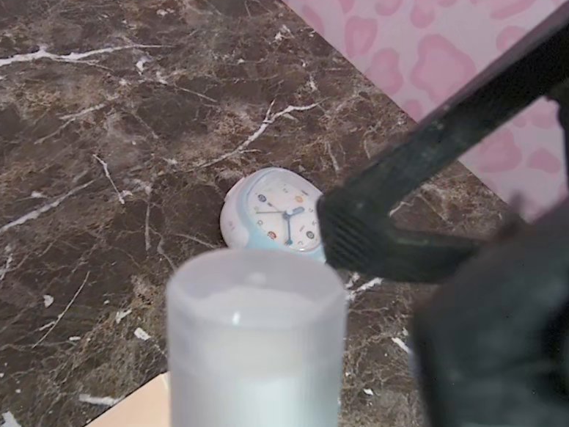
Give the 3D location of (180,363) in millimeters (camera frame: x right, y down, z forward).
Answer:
(-14, 19, 64)

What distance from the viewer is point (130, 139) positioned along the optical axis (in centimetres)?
45.0

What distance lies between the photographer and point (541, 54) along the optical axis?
0.342ft

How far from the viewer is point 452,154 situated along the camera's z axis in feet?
0.34

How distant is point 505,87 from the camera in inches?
4.08

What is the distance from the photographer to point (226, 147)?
49.6 centimetres

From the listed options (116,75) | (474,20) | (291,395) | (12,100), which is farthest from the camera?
(474,20)

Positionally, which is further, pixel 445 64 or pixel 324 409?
pixel 445 64

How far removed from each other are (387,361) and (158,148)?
0.27 metres

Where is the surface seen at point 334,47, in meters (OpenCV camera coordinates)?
(0.073, -0.239, 0.778)

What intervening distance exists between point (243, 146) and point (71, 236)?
0.658ft

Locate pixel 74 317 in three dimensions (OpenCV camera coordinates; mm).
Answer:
(-147, 68, 331)

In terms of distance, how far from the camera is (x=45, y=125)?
1.383 feet

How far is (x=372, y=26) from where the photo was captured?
2.397ft

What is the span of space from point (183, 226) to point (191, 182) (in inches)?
1.95

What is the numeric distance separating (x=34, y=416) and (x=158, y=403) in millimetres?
75

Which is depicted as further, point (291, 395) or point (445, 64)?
point (445, 64)

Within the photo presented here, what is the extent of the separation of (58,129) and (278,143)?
221 millimetres

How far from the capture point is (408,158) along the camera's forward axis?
10.2 cm

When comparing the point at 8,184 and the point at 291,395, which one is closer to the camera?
the point at 291,395

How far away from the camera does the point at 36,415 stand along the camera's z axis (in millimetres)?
286

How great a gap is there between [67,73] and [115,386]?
0.980 ft

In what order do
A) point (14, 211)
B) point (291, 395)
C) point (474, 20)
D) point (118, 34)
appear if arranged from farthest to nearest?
point (474, 20) > point (118, 34) > point (14, 211) > point (291, 395)
